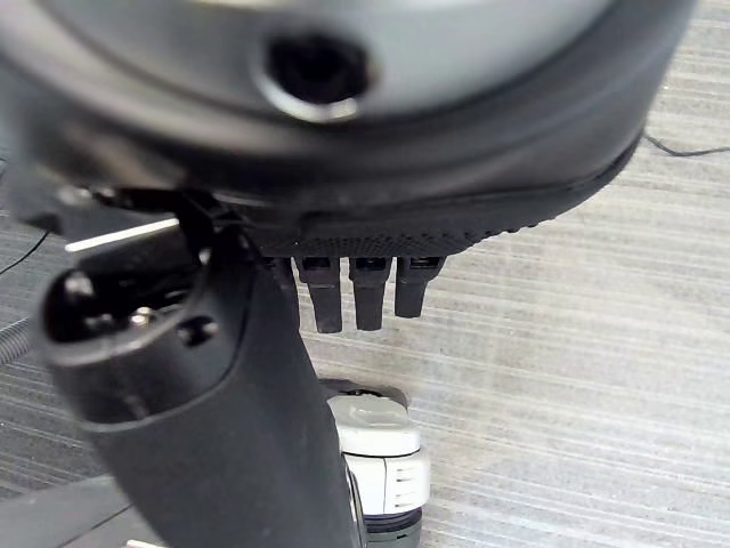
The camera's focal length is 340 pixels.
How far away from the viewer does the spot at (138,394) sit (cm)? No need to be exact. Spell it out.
Five centimetres.
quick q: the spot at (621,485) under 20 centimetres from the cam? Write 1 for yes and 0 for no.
0
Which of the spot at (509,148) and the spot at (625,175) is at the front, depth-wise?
The spot at (509,148).
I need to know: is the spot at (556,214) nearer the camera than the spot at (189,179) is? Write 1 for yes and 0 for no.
0
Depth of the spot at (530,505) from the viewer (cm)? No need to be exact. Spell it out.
Fifty-four centimetres.
